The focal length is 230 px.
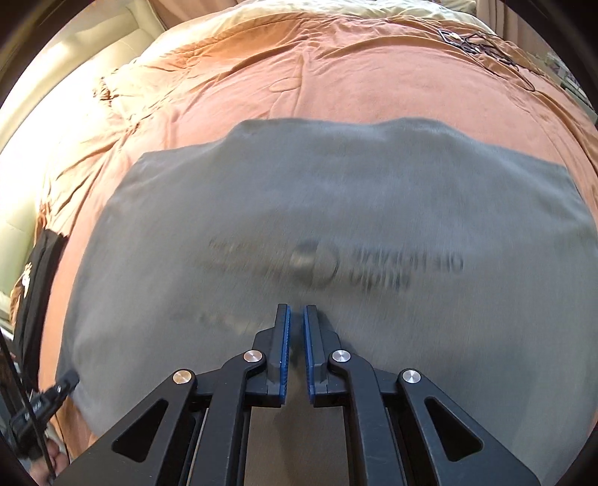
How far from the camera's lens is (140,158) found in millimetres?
274

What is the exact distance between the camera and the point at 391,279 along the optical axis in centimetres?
11.7

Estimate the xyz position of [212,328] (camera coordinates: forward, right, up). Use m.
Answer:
(0.131, -0.051, -0.045)

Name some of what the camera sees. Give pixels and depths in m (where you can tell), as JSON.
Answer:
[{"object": "black garment", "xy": [33, 299]}, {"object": "printed lettering", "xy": [374, 265], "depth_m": 0.123}, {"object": "grey T-shirt", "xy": [336, 187], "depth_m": 0.152}]

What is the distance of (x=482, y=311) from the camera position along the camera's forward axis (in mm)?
94

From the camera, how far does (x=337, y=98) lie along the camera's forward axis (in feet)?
0.749

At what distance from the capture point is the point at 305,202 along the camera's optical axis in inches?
6.04

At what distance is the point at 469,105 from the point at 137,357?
1.345 feet

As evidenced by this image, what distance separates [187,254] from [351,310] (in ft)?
0.397

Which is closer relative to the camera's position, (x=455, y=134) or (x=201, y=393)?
(x=201, y=393)

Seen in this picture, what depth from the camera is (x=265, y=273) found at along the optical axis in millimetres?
138

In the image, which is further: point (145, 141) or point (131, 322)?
point (145, 141)

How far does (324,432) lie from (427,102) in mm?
305

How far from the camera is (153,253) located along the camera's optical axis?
0.174m

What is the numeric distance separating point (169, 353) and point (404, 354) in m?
0.141

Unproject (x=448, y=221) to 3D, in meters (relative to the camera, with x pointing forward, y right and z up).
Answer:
(0.122, 0.090, 0.019)

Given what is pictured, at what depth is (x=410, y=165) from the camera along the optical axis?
145 millimetres

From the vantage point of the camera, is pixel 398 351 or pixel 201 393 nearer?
pixel 201 393
